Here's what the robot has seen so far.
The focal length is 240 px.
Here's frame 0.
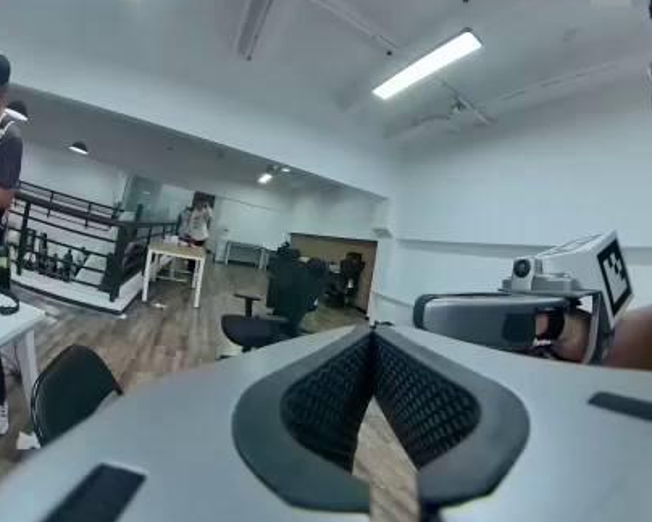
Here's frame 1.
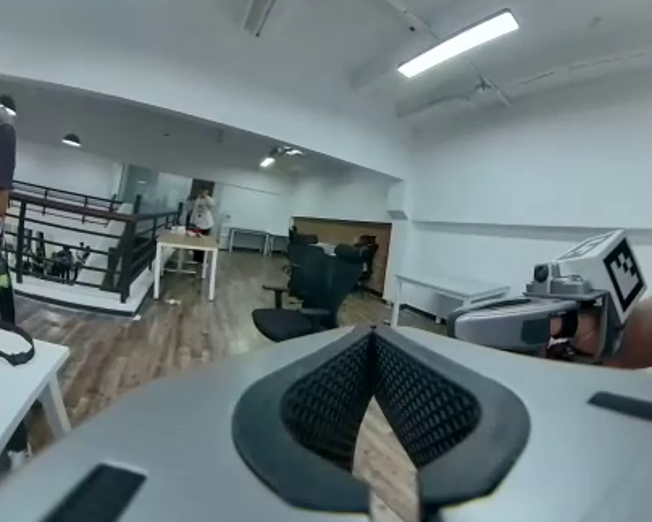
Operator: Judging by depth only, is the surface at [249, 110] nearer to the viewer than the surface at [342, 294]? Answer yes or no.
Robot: No
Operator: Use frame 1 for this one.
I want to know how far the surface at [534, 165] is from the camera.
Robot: 1.92 meters
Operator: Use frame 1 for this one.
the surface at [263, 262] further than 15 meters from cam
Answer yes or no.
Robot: No
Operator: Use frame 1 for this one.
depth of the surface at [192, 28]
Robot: 1.85 meters
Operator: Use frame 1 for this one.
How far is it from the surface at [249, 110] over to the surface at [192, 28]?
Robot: 1.23 meters
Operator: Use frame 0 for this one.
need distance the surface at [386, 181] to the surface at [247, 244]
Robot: 3.56 meters
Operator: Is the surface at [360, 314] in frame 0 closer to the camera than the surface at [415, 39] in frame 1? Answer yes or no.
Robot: No
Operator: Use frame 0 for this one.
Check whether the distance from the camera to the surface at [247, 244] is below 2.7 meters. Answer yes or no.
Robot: No
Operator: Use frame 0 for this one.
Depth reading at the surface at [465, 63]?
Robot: 1.72 meters
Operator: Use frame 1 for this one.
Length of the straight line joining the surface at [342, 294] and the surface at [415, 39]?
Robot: 2.75 meters
